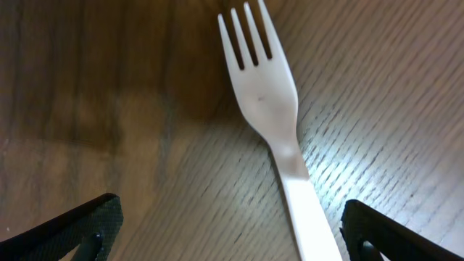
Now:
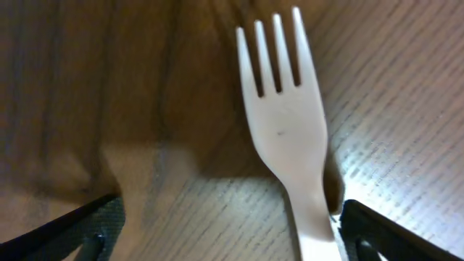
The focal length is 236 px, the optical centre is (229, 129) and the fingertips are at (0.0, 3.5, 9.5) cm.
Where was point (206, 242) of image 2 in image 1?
[209, 199]
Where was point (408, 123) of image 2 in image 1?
[364, 85]
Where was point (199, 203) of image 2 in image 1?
[200, 164]
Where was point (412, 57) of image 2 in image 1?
[360, 31]
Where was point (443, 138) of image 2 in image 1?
[394, 95]
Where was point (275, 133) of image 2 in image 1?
[256, 99]
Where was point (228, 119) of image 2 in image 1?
[218, 91]
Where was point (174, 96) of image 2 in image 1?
[175, 73]
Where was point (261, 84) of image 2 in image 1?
[241, 59]
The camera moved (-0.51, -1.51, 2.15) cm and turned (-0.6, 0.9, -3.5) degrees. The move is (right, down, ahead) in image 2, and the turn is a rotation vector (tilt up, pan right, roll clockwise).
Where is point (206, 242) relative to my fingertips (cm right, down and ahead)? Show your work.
Same point in image 1: (209, 199)
Lens distortion: small
Without the rotation = (209, 199) rotated by (0.6, -0.9, 3.5) degrees = (201, 195)
Shift in y = 195 - 242 = -47 px
Pixels from centre = 195 - 129 = 66 px
Depth = (focal length * move down - pixels from centre * move ahead) / shift = (236 * (-1.51) - 66 * 2.15) / (-47) = (-356.36 - 141.9) / (-47) = -498.26 / (-47) = 10.6 cm
Right of the camera = (x - centre x) * depth / focal length = (206 - 229) * 10.6 / 236 = -1.0 cm
Down from the camera = (y - centre y) * depth / focal length = (242 - 129) * 10.6 / 236 = 5.1 cm
Offset = (right, down, depth) - fingertips = (-1.0, 5.1, 10.6) - (0.0, 3.5, 9.5) = (-1.0, 1.6, 1.1) cm
Is that point where the fingertips would close? no
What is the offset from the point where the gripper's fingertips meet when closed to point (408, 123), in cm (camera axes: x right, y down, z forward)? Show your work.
Same point in image 1: (364, 85)
Lens distortion: small
Without the rotation = (364, 85) rotated by (0.6, -0.9, 3.5) degrees = (362, 91)
Shift in x = 362 - 408 = -46 px
Pixels from centre = 362 - 229 = 133 px
Depth = (focal length * move right - pixels from centre * move ahead) / shift = (236 * (-0.51) - 133 * 2.15) / (-46) = (-120.36 - 285.95) / (-46) = -406.31 / (-46) = 8.8 cm
Right of the camera = (x - centre x) * depth / focal length = (408 - 229) * 8.8 / 236 = 6.7 cm
Down from the camera = (y - centre y) * depth / focal length = (123 - 129) * 8.8 / 236 = -0.2 cm
Offset = (right, down, depth) - fingertips = (6.7, -0.2, 8.8) - (0.0, 3.5, 9.5) = (6.7, -3.7, -0.7) cm
Is that point where the fingertips would close? no
